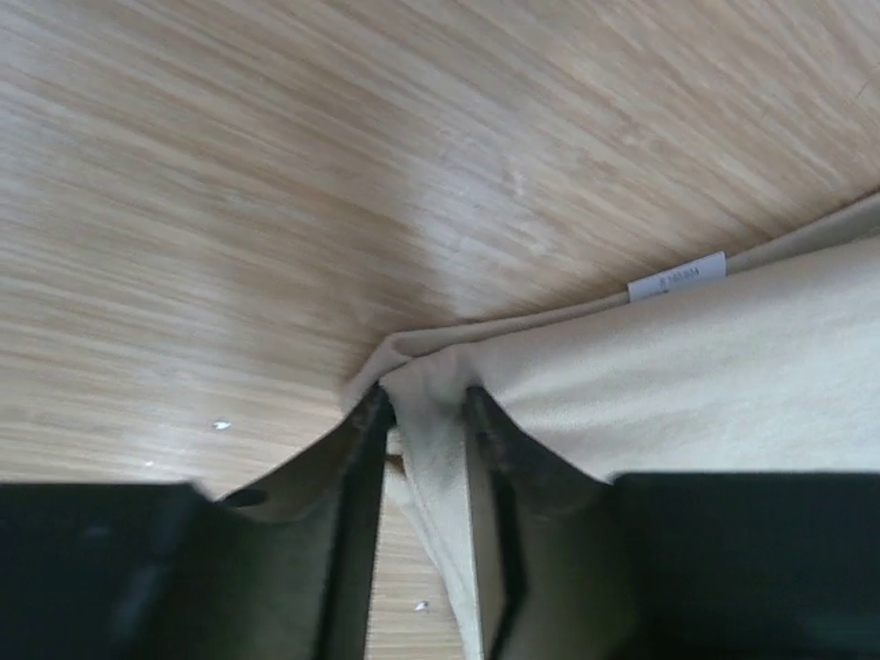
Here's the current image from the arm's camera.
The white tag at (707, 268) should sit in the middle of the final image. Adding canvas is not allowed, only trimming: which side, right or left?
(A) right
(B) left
(B)
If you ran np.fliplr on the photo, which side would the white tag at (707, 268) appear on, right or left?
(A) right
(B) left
(B)
